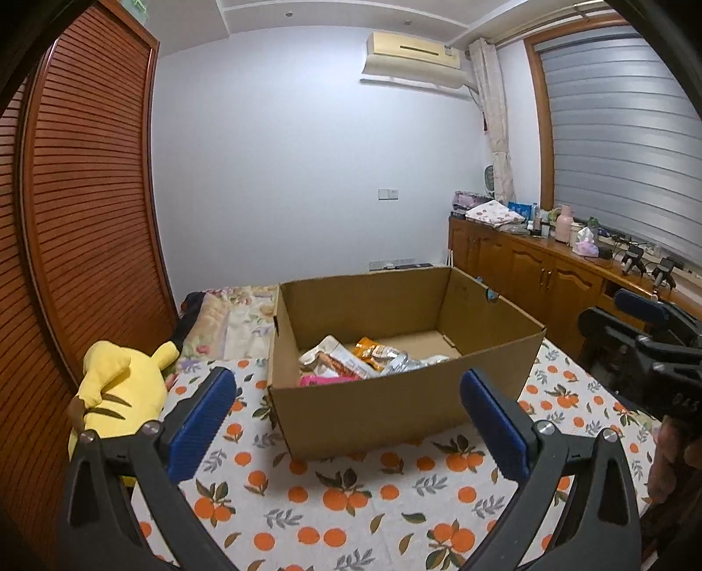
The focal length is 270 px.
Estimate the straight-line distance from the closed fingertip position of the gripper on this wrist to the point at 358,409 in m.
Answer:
0.118

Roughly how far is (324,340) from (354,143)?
1.908 meters

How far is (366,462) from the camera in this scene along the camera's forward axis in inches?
9.85

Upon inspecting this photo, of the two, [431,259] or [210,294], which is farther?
[431,259]

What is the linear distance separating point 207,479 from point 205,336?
709 mm

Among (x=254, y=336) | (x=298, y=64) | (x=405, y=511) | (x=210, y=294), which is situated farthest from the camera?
(x=298, y=64)

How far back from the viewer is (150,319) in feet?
2.897

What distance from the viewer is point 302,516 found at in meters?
0.188

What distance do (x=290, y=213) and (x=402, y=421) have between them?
196.8 centimetres

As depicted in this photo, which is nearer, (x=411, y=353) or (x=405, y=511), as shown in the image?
(x=405, y=511)

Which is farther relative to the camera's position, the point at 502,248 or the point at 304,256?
the point at 304,256

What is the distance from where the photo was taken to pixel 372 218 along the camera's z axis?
7.066 ft

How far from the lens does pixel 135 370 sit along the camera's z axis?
0.459 m

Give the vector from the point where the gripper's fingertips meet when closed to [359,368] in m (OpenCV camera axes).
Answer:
(0.015, 0.076, 0.247)

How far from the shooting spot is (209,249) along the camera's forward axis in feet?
6.425

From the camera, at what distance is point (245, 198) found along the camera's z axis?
187.7 cm

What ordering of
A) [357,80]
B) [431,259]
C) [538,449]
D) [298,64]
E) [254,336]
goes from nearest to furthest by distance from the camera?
[538,449]
[254,336]
[298,64]
[357,80]
[431,259]

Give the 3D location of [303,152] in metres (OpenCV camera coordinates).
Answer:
(-0.343, -1.058, 1.835)

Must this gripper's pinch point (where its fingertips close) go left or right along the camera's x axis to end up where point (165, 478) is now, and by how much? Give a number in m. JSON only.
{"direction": "left", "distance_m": 0.045}

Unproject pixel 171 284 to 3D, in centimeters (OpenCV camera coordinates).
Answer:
(-154.0, -6.3, 198.0)

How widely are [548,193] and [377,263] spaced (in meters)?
1.557

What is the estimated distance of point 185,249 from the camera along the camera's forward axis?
190.6 cm

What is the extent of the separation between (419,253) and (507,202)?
3.027ft

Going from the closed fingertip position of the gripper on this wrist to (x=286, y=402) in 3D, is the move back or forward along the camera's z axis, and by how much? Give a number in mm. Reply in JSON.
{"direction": "forward", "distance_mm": 77}

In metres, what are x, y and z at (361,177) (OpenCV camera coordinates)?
(0.101, -0.905, 2.001)

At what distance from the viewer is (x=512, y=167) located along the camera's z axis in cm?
176.3

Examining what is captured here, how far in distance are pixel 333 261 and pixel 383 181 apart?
784 millimetres
